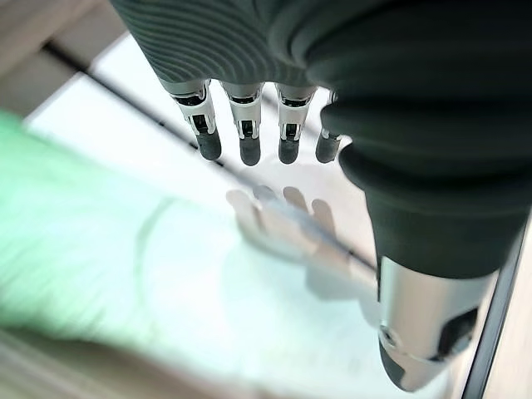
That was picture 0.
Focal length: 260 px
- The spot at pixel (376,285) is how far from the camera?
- In camera coordinates, the spot at pixel (376,285) has a depth of 22.0 cm.
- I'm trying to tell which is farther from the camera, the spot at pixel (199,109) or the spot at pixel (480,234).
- Of the spot at pixel (199,109) and the spot at pixel (480,234), the camera is farther from the spot at pixel (199,109).
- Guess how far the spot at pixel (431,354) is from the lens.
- The z-distance from the camera to the spot at pixel (431,354) is 8.4 cm.
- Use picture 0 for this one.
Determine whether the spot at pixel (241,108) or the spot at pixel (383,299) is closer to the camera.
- The spot at pixel (241,108) and the spot at pixel (383,299) differ in depth, and the closer of them is the spot at pixel (383,299).
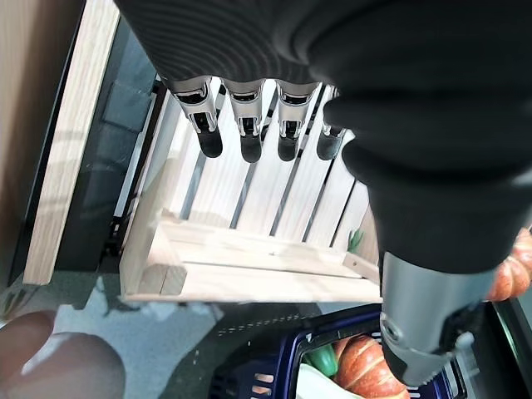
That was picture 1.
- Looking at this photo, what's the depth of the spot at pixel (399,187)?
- Looking through the camera, the spot at pixel (399,187) is about 6.0 cm away.
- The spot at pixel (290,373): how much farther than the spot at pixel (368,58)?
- The depth of the spot at pixel (290,373) minus the depth of the spot at pixel (368,58) comes out to 30.7 cm.
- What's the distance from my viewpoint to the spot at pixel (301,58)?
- Seen from the camera, the spot at pixel (301,58) lies at a depth of 6.4 cm.
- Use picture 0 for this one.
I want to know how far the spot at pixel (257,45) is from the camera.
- Along the camera's viewing axis, the spot at pixel (257,45) is 6.8 cm out.
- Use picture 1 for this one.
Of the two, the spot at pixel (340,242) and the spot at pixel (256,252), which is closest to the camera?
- Comparing how far the spot at pixel (340,242) and the spot at pixel (256,252) are from the camera, the nearer is the spot at pixel (256,252).
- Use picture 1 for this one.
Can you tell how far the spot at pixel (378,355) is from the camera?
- From the lens, the spot at pixel (378,355) is about 56.2 cm away.
